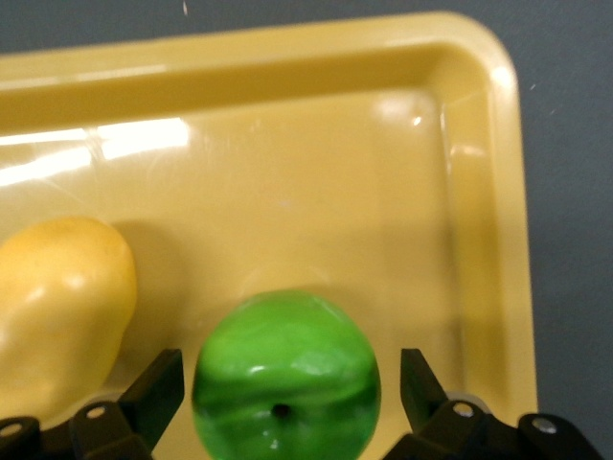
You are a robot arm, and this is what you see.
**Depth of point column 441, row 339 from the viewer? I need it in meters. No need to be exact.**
It's 0.20 m away.

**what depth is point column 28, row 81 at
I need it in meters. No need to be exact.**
Roughly 0.15 m from the viewpoint.

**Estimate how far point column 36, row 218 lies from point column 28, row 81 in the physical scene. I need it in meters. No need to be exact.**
It's about 0.07 m.

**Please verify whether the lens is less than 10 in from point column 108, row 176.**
yep

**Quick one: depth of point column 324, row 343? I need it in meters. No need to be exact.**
About 0.13 m from the camera.

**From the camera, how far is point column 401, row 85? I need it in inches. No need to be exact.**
It's 7 in away.

